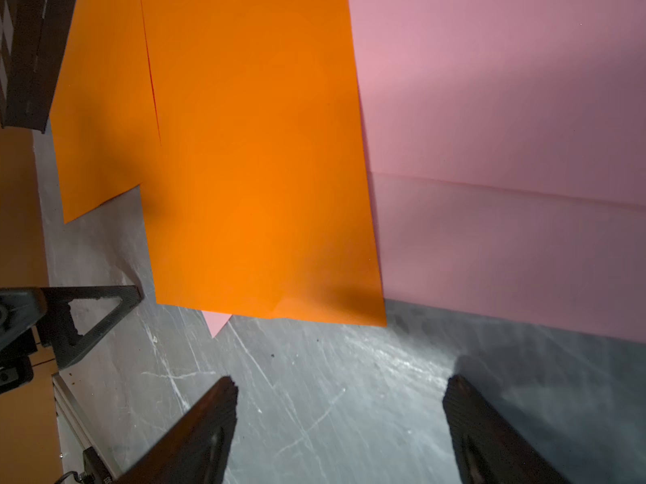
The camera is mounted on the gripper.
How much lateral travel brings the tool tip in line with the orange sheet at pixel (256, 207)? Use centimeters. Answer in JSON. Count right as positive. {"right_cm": -4.7}
